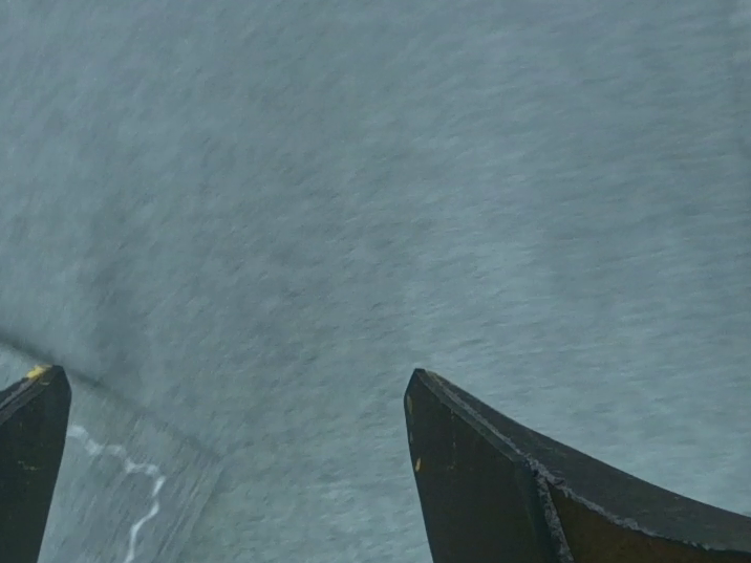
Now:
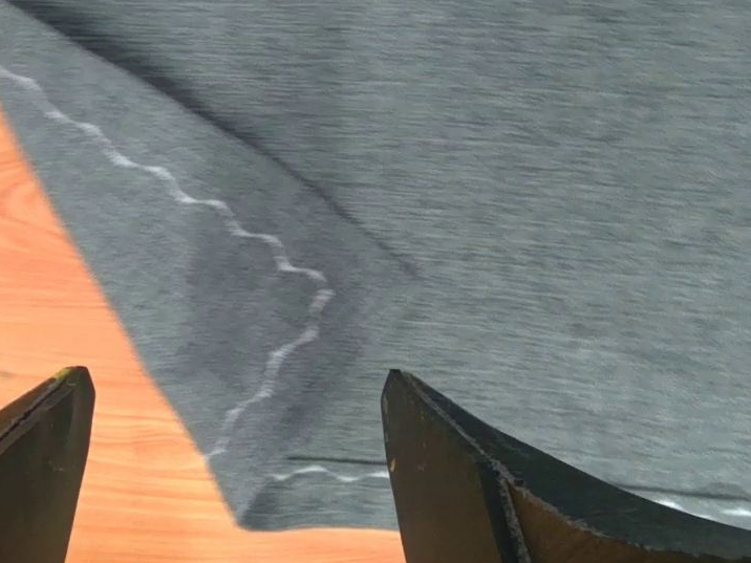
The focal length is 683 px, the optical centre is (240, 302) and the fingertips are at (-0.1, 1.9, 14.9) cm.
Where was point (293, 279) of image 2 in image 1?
[137, 474]
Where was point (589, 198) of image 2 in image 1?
[311, 395]
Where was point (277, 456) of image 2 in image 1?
out of view
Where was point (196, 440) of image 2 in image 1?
out of view
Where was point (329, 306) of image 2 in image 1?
[165, 488]
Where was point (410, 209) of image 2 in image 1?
[207, 417]
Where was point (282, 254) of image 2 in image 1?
[127, 458]
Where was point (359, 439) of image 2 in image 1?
out of view
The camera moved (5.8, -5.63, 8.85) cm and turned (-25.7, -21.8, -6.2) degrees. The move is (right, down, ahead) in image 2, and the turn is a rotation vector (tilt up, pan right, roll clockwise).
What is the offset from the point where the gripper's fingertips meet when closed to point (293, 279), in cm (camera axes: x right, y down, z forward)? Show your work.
Match in image 1: (137, 474)
Lens distortion: small
Without the rotation = (137, 474) rotated by (25.7, 21.8, 6.2) degrees = (403, 162)
Disparity in y = 162 - 279 = -117 px
Pixels from centre = 162 - 302 = -140 px
Depth = (focal length * move down - pixels from centre * move ahead) / disparity = (683 * (-5.63) - (-140) * 8.85) / (-117) = (-3845.29 - (-1239)) / (-117) = -2606.29 / (-117) = 22.3 cm
Right of the camera = (x - centre x) * depth / focal length = (293 - 240) * 22.3 / 683 = 1.7 cm
Down from the camera = (y - centre y) * depth / focal length = (279 - 302) * 22.3 / 683 = -0.8 cm
Offset = (right, down, depth) - fingertips = (1.7, -0.8, 22.3) - (-0.1, 1.9, 14.9) = (1.8, -2.7, 7.4) cm
If I closed now, would that point be between the fingertips? no
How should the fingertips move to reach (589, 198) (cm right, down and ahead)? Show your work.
Match in image 1: (311, 395)
Lens distortion: small
Without the rotation = (311, 395) rotated by (25.7, 21.8, 6.2) degrees = (618, 94)
Disparity in y = 94 - 198 = -104 px
Pixels from centre = 94 - 302 = -208 px
Depth = (focal length * move down - pixels from centre * move ahead) / disparity = (683 * (-5.63) - (-208) * 8.85) / (-104) = (-3845.29 - (-1840.8)) / (-104) = -2004.49 / (-104) = 19.3 cm
Right of the camera = (x - centre x) * depth / focal length = (589 - 240) * 19.3 / 683 = 9.9 cm
Down from the camera = (y - centre y) * depth / focal length = (198 - 302) * 19.3 / 683 = -2.9 cm
Offset = (right, down, depth) - fingertips = (9.9, -2.9, 19.3) - (-0.1, 1.9, 14.9) = (10.0, -4.8, 4.4) cm
If I closed now, would that point be between the fingertips? no
